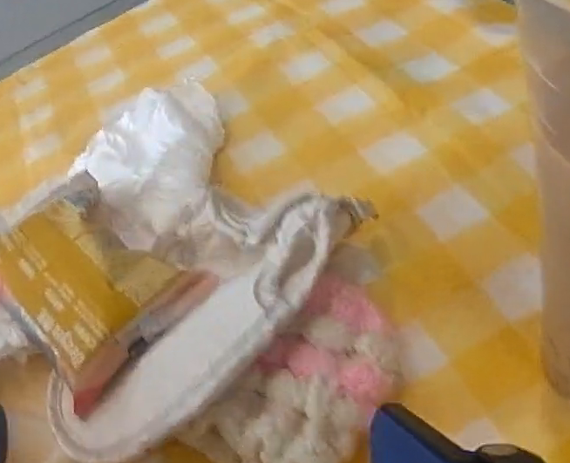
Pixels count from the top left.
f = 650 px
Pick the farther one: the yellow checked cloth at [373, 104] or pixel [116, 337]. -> the yellow checked cloth at [373, 104]
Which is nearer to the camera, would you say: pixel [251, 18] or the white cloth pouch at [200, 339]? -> the white cloth pouch at [200, 339]
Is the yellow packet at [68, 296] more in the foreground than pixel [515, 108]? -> yes
